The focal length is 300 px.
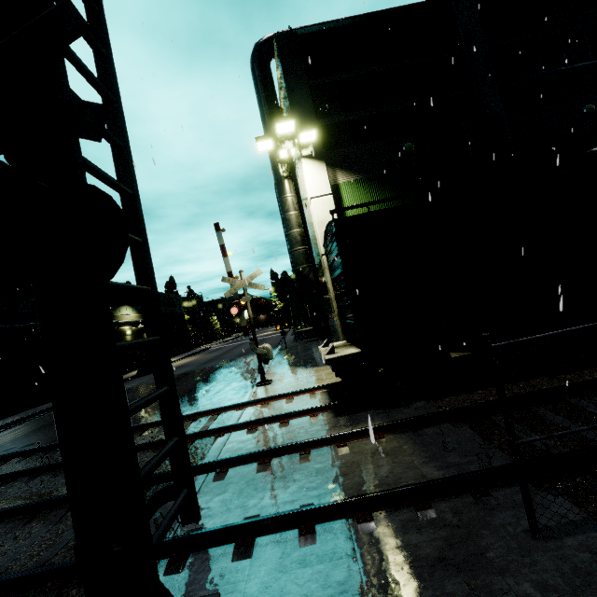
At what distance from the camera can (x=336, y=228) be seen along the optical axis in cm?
766

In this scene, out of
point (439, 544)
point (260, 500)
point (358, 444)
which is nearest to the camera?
point (439, 544)

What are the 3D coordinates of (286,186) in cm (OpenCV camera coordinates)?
(-54, -517, 1372)

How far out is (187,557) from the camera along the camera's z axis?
3.79 metres

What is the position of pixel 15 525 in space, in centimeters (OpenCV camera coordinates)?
(-535, 429, 564)

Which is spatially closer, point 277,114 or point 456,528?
point 456,528

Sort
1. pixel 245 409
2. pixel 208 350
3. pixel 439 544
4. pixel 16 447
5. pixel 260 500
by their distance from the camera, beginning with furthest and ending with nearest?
pixel 208 350
pixel 16 447
pixel 245 409
pixel 260 500
pixel 439 544

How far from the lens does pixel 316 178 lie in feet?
42.0

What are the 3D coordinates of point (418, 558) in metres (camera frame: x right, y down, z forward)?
(1.25, 2.71, 3.11)

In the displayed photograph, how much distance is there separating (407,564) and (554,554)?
1.37m

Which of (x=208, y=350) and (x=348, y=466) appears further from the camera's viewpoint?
(x=208, y=350)

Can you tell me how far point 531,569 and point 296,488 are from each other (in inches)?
121

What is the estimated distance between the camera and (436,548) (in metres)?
3.19

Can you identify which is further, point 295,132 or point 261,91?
point 261,91

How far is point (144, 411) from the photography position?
1409cm

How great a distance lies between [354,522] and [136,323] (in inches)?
1588

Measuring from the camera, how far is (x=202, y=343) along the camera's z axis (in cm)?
7194

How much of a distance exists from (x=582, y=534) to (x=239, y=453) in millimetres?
5595

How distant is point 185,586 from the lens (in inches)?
133

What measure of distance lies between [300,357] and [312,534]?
1502cm

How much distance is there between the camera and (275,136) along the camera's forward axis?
13.8 metres

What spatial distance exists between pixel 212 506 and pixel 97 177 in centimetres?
496

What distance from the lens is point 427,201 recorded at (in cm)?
768
